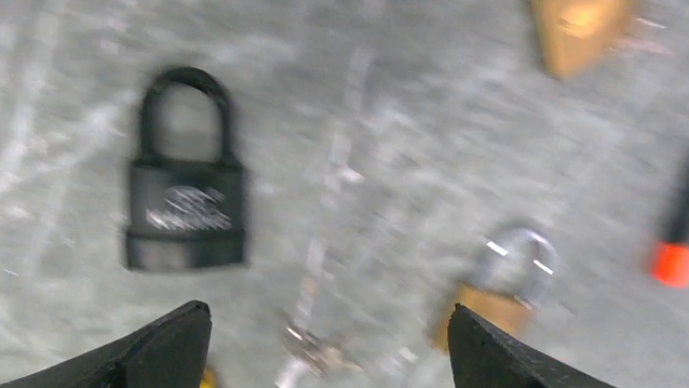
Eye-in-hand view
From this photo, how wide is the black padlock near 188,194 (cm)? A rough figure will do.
About 5 cm.

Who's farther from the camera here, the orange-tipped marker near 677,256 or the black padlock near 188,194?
The orange-tipped marker is the more distant one.

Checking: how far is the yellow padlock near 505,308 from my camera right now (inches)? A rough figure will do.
The depth is 13 in.

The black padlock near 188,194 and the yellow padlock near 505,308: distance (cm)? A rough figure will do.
Straight line: 22 cm.

